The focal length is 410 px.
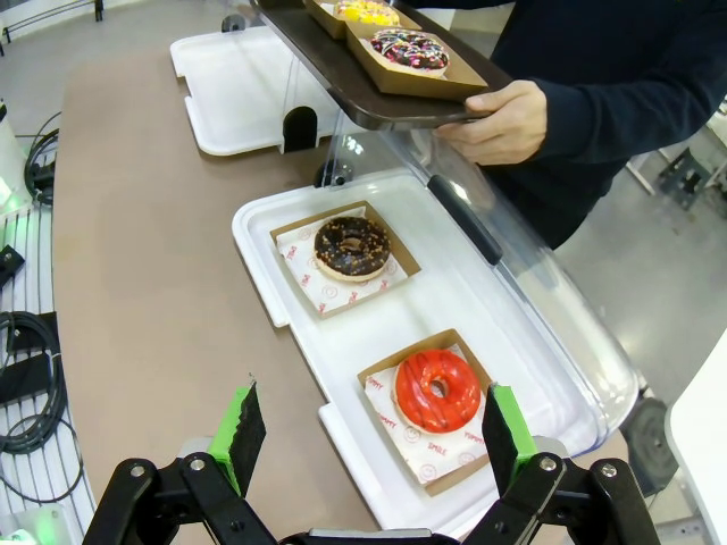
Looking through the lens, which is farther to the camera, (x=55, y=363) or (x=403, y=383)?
(x=55, y=363)

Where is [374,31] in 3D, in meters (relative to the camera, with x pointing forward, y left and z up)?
(0.452, -0.013, 0.314)

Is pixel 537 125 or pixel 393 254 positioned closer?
pixel 537 125

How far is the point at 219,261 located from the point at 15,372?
1.298 feet

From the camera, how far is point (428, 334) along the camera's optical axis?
18.92 inches

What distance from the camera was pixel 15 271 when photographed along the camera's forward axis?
557 mm

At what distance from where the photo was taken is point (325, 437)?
15.58 inches

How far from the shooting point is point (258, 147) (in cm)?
57.8

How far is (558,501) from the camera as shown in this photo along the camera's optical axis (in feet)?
0.279

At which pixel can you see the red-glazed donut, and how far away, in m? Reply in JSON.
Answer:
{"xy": [437, 390], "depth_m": 0.412}

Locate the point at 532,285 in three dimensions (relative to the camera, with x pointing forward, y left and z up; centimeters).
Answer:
(30.9, -13.3, -0.4)

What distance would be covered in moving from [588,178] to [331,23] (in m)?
0.453

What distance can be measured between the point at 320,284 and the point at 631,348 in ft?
6.235

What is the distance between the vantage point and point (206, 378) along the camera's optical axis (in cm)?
40.6

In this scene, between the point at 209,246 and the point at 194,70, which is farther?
the point at 194,70

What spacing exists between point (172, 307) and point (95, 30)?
332.0cm

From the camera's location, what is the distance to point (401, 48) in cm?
40.0

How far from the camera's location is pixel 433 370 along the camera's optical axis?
41.3 centimetres
